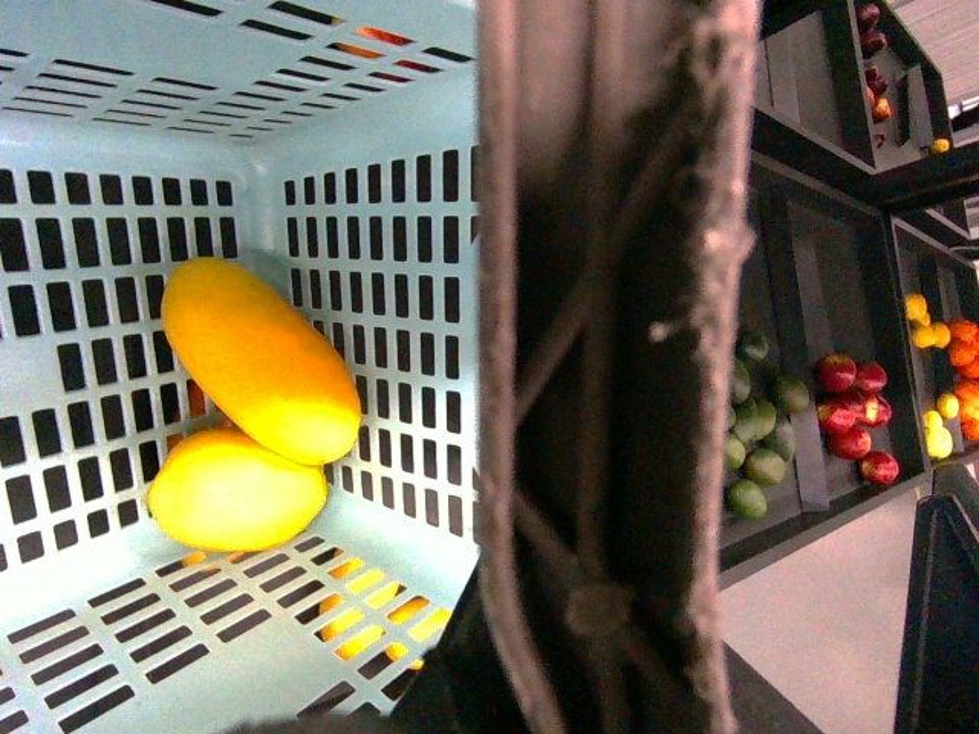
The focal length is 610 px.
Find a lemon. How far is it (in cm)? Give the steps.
Pixel: (222, 493)
Edge pixels: (163, 465), (303, 528)
Size in pixels = √((303 - 163)² + (528 - 465)²) = 154 px
True size ≈ 7.1 cm
Depth = focal length × true size / size in pixels = 610 × 7.1 / 154 = 28.1 cm
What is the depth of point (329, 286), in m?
0.303
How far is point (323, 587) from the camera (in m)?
0.277
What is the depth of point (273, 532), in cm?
29.2
